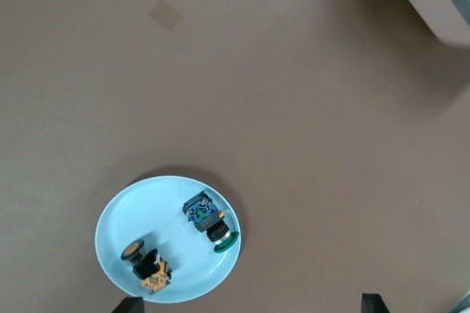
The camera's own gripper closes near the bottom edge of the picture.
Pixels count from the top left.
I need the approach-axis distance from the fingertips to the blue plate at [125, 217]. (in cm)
30.8 cm
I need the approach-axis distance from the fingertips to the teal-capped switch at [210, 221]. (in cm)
30.2 cm
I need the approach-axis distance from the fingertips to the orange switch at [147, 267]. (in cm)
29.8 cm
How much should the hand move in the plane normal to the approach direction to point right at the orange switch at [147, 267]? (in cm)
left by 15.8 cm; down by 9.7 cm
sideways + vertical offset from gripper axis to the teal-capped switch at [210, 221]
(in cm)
left by 7.7 cm; down by 3.8 cm
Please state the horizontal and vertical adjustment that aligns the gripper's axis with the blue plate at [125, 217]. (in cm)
left by 18.9 cm; down by 3.4 cm
